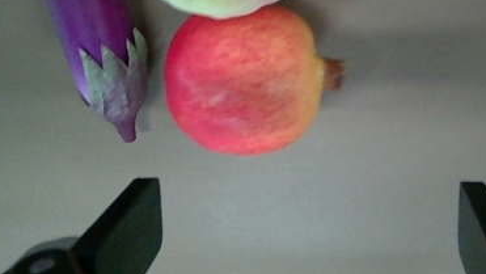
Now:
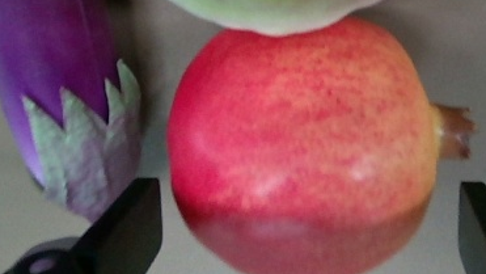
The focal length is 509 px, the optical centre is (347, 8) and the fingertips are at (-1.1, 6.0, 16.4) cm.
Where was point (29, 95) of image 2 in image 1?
[82, 48]
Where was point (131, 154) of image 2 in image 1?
[142, 85]
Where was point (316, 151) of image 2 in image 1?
[240, 79]
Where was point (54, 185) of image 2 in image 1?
[96, 102]
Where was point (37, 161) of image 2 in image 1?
[86, 88]
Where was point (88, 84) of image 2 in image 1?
[116, 42]
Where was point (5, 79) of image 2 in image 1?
[68, 39]
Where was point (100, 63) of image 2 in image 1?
[123, 30]
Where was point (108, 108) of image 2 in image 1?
[128, 56]
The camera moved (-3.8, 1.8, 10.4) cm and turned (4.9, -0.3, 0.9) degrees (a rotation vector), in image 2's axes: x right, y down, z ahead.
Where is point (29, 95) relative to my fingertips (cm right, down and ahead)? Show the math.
Same point in image 1: (82, 48)
Lens distortion: small
With the camera's turn undone = (82, 48) rotated by (-4.9, 0.3, -0.9) degrees = (84, 96)
Parallax in x = 84 - 29 = 55 px
Pixels from centre = 84 - 347 = -263 px
Depth = (focal length · move right - pixels from centre · move ahead) / parallax = (509 · (-3.8) - (-263) · 10.4) / 55 = (-1934.2 - (-2735.2)) / 55 = 801 / 55 = 14.6 cm
Right of the camera = (x - centre x) · depth / focal length = (29 - 347) · 14.6 / 509 = -9.1 cm
Down from the camera = (y - centre y) · depth / focal length = (95 - 8) · 14.6 / 509 = 2.5 cm
Offset = (right, down, depth) - fingertips = (-9.1, 2.5, 14.6) - (-1.1, 6.0, 16.4) = (-8.0, -3.5, -1.8) cm
If I closed now, would that point be between the fingertips? no
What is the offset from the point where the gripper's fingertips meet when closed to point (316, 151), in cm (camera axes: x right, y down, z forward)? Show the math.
Same point in image 1: (240, 79)
Lens distortion: small
With the camera's turn undone = (240, 79) rotated by (-4.9, 0.3, -0.9) degrees = (243, 126)
Parallax in x = 243 - 316 = -73 px
Pixels from centre = 243 - 347 = -104 px
Depth = (focal length · move right - pixels from centre · move ahead) / parallax = (509 · (-3.8) - (-104) · 10.4) / (-73) = (-1934.2 - (-1081.6)) / (-73) = -852.6 / (-73) = 11.7 cm
Right of the camera = (x - centre x) · depth / focal length = (316 - 347) · 11.7 / 509 = -0.7 cm
Down from the camera = (y - centre y) · depth / focal length = (151 - 8) · 11.7 / 509 = 3.3 cm
Offset = (right, down, depth) - fingertips = (-0.7, 3.3, 11.7) - (-1.1, 6.0, 16.4) = (0.4, -2.7, -4.7) cm
If I closed now, would that point be between the fingertips? no
